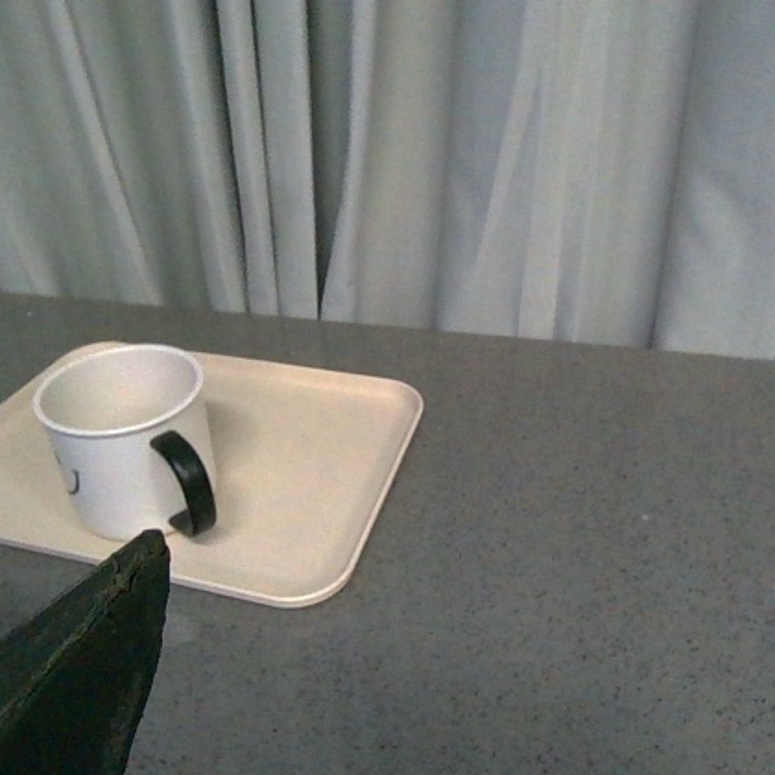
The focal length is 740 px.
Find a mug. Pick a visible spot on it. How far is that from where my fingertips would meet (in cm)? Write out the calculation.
Where the fingertips would meet: pixel (471, 555), depth ≈ 10.0 cm
Mug: pixel (120, 410), depth ≈ 46.8 cm
Forward = object depth − fingertip depth = 46.8 − 10.0 = 36.8 cm
Right of the fingertips ≈ -19.5 cm
Down from the fingertips ≈ -1.0 cm
Total distance = √(forward² + right² + down²) = √(36.8² + (-19.5)² + (-1.0)²) = 41.7 cm
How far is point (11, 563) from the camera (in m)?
0.430
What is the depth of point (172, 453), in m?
0.397
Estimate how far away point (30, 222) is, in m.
0.717
